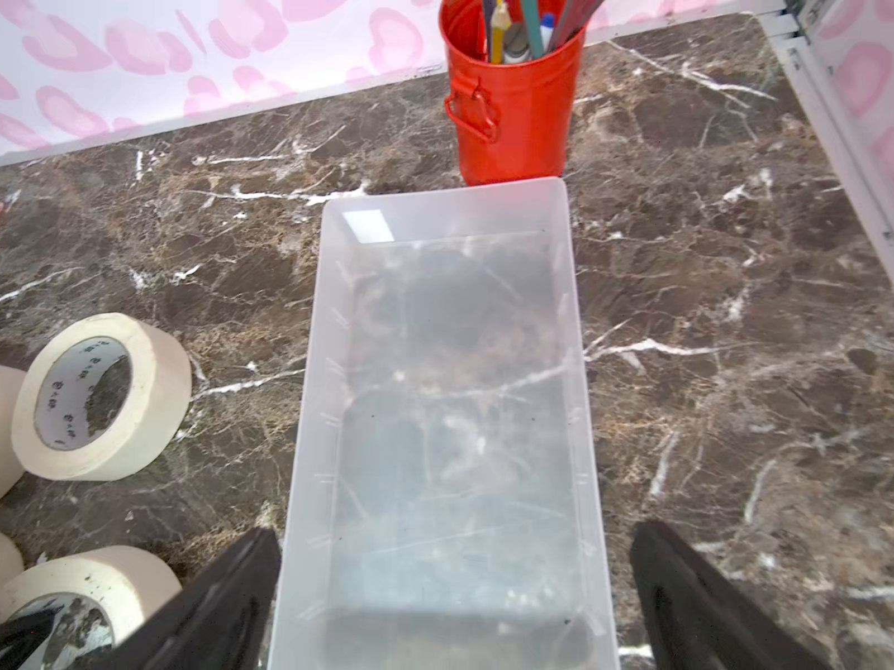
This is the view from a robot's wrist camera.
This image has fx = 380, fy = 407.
### What width must the gripper clear to close on the roll at (110, 436)?
(A) 12 cm
(B) 8 cm
(A) 12 cm

### what is distance of the storage box to the camera
(A) 51 cm
(B) 24 cm
(B) 24 cm

### depth from camera for the red cup
(A) 13 cm
(B) 43 cm
(C) 7 cm
(D) 24 cm
(D) 24 cm

### Not the pixel distance, the real one: how far is the storage box at (445, 561) from the roll at (110, 436)?
(A) 53 cm
(B) 113 cm
(C) 25 cm
(C) 25 cm

